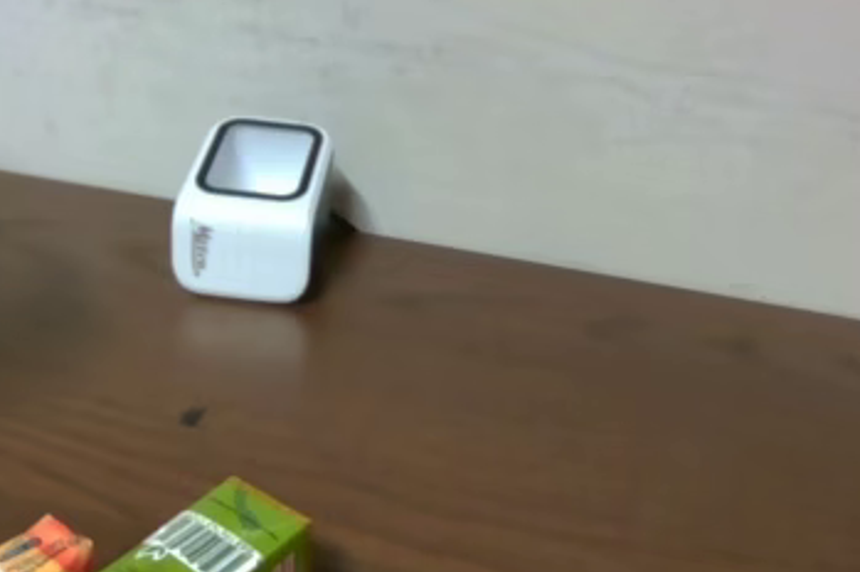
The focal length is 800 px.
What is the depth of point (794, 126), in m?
0.51
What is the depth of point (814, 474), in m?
0.41
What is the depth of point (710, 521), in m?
0.37
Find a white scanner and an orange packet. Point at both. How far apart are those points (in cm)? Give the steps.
White scanner: pixel (252, 193), depth ≈ 48.6 cm
Orange packet: pixel (40, 560), depth ≈ 24.1 cm
Difference across the image ≈ 16.2 cm
Depth difference = 48.6 - 24.1 = 24.5 cm
Total distance = √(difference across the image² + depth difference²) = √(16.2² + 24.5²) = 29.4 cm
